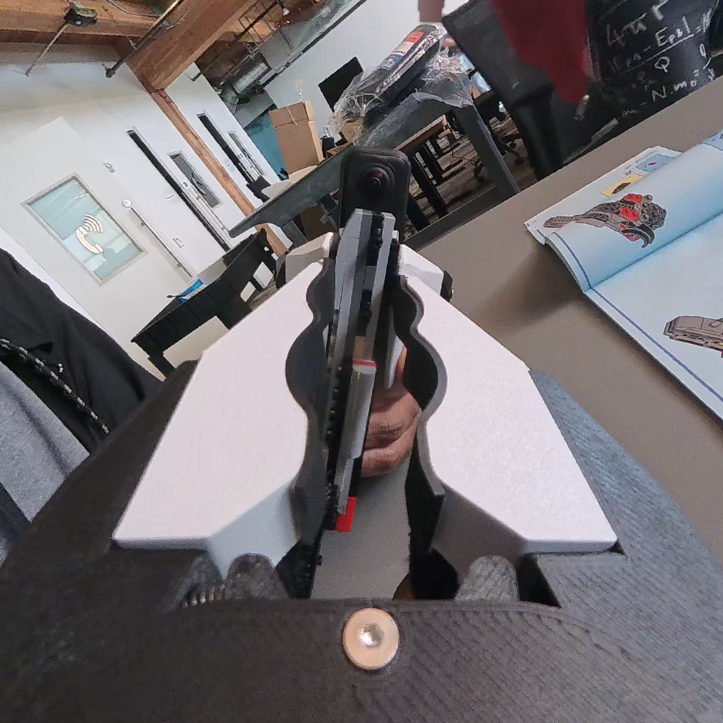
For this image, is the spot at <77, 249> less than 200 cm away from the camera? Return a boolean. -> false
For this image, is the spot at <399, 502> less than 60 cm away from the camera? Return a boolean. -> true
For this image, is the spot at <26, 469> less than 40 cm away from the camera? Return a boolean. -> true
For this image, is the spot at <629, 309> less than 15 cm away from the camera? Return a boolean. -> false
For this image, is the spot at <494, 566> less than 13 cm away from the camera? Return a boolean. -> true
